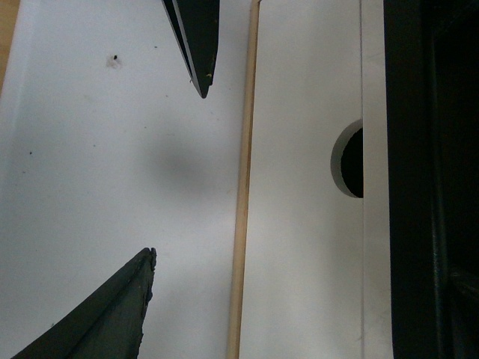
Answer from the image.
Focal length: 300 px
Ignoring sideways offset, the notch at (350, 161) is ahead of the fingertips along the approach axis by 2.5 inches.
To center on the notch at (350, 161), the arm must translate right.
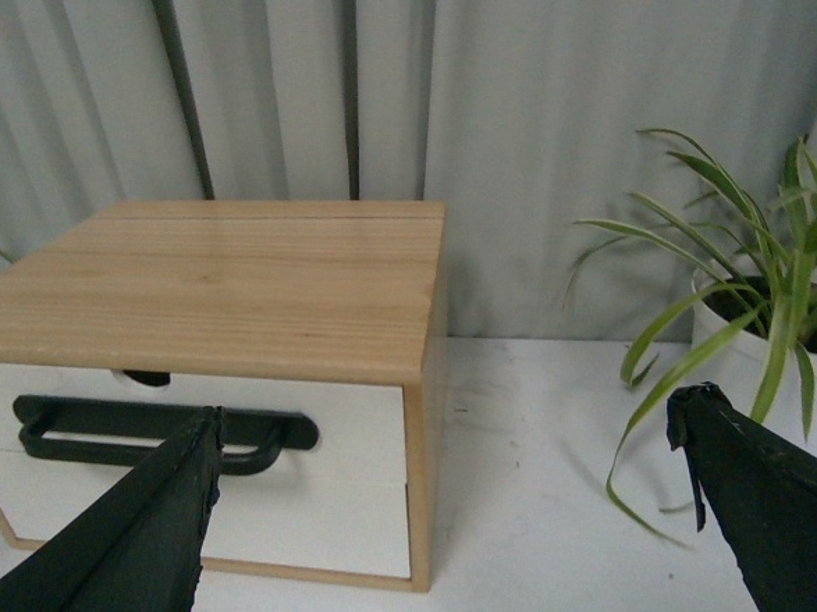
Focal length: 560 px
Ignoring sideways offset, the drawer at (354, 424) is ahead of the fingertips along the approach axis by 6.6 inches.
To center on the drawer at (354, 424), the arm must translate left.
